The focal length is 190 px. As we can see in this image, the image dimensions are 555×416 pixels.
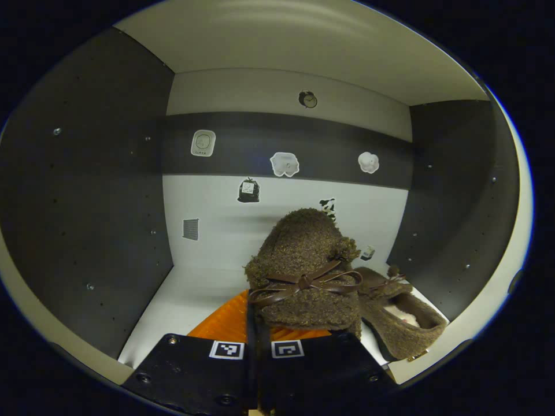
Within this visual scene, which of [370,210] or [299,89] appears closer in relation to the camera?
[299,89]

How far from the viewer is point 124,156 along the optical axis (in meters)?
0.14

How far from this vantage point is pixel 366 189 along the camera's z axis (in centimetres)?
28.3

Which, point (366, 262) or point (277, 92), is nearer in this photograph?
point (277, 92)

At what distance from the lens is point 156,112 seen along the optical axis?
0.18 m

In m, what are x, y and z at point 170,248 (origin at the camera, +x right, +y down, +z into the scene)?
(-0.187, 0.081, 0.278)

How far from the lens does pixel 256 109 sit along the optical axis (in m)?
0.22

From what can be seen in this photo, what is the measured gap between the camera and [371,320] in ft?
0.56

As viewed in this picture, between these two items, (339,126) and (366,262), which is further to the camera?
(366,262)

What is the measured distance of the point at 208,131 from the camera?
223mm

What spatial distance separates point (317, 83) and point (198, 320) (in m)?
0.43

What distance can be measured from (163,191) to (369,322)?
0.36m

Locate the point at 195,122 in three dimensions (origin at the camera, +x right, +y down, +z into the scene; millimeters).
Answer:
(-112, -139, 216)

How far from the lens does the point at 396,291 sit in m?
0.17

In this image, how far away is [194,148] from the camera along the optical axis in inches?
9.01

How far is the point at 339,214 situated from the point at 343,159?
10.0 centimetres

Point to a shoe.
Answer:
(305, 272)

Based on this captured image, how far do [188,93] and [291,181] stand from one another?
8.57 inches
